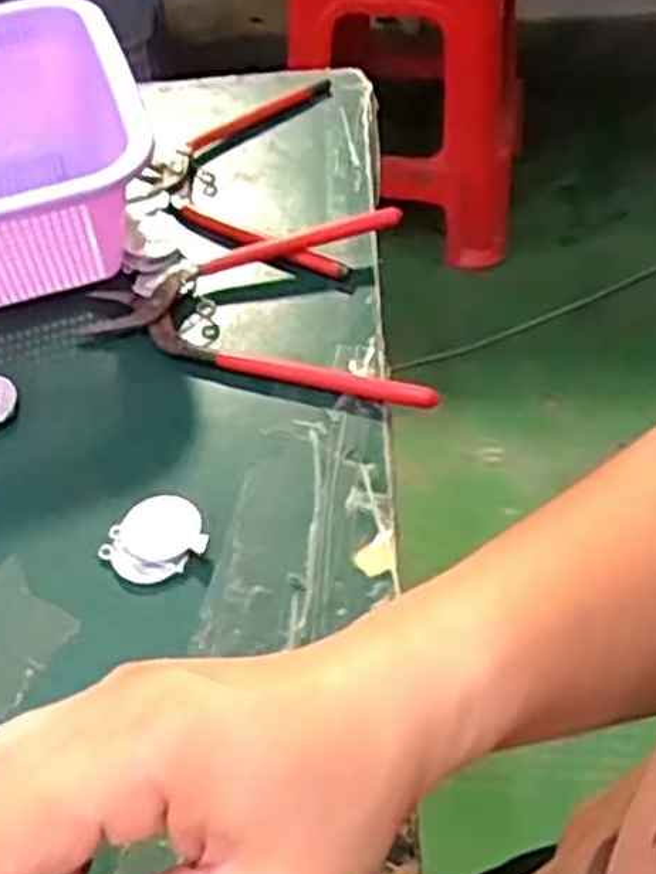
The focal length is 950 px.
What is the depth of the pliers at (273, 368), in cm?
44.0
